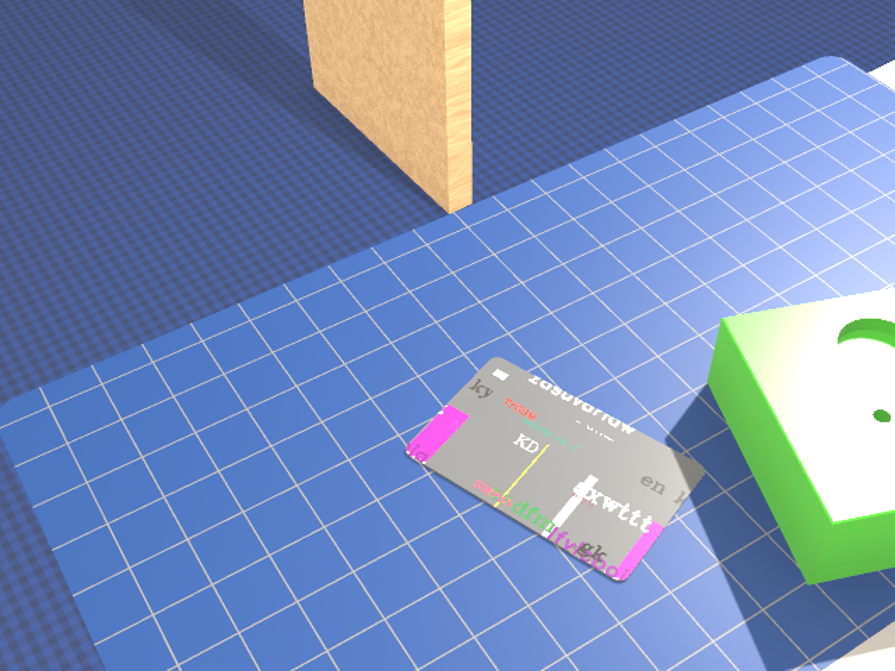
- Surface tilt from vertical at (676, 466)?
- ~90 degrees
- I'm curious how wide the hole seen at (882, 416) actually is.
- ~0.005 metres
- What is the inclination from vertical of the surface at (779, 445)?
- ~0 degrees
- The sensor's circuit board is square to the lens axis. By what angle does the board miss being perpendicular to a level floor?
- ~47 degrees
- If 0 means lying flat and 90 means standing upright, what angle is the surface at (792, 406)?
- ~0 degrees
